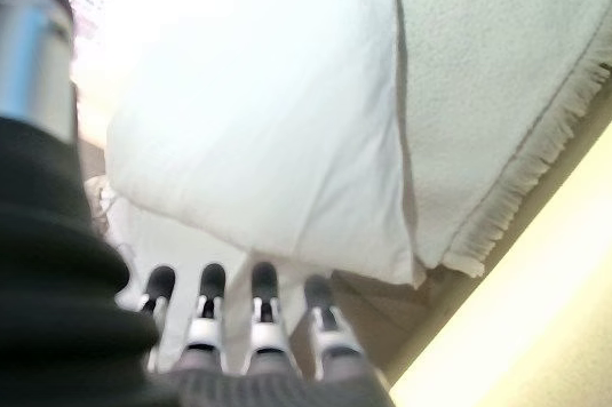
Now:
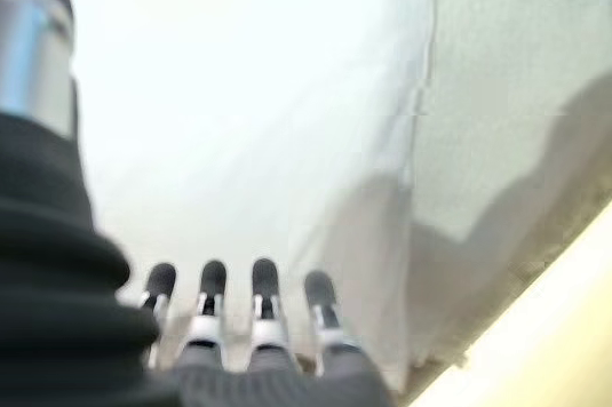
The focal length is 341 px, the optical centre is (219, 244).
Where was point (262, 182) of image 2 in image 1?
[294, 152]
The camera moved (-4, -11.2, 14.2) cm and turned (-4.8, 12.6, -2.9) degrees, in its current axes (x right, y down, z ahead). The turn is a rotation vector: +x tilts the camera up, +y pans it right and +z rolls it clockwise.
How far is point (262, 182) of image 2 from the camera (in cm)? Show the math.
In image 1: (294, 152)
Lens distortion: small
Without the rotation = (294, 152) rotated by (4.8, -12.6, 2.9) degrees = (224, 125)
Shift in y = 125 - 182 = -57 px
Pixels from centre = 125 - 244 = -119 px
Depth = (focal length * move down - pixels from centre * move ahead) / shift = (341 * (-11.2) - (-119) * 14.2) / (-57) = (-3819.2 - (-1689.8)) / (-57) = -2129.4 / (-57) = 37.4 cm
